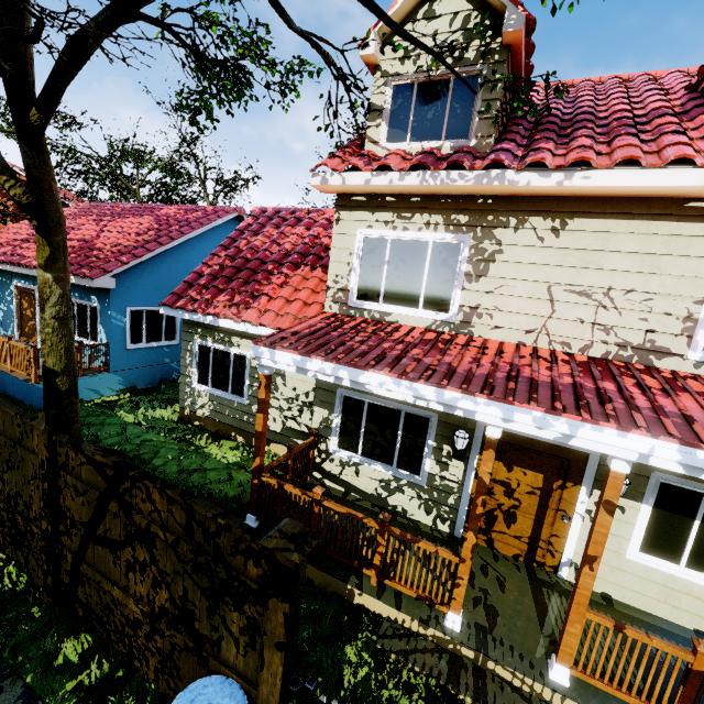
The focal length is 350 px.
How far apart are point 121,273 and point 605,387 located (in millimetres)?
12664

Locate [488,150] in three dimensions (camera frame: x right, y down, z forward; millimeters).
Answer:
(2071, -3053, 5324)

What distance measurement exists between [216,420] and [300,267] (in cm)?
482

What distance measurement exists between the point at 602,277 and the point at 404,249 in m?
2.95

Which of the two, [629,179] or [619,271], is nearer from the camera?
[629,179]

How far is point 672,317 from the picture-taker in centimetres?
464

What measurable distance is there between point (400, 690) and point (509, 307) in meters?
5.08

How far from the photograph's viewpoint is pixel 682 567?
194 inches

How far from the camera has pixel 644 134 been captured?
491 centimetres

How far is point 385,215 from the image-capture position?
20.1ft

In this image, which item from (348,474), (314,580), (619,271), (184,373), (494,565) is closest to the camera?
(619,271)

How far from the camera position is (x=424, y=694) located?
159 inches

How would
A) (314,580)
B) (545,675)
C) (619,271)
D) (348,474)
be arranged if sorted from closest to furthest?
1. (545,675)
2. (619,271)
3. (314,580)
4. (348,474)

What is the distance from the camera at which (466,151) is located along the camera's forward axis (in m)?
5.27

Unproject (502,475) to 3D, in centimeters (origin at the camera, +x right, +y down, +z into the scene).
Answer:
(249, 205, 584)

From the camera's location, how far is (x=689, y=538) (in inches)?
191

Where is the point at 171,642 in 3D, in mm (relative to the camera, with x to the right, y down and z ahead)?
(-1838, 2956, 3576)

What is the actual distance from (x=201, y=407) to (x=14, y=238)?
11.8m

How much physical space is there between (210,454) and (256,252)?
5655mm

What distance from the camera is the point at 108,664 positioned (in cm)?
390

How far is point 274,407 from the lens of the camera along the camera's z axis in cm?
882

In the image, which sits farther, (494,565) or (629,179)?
(494,565)
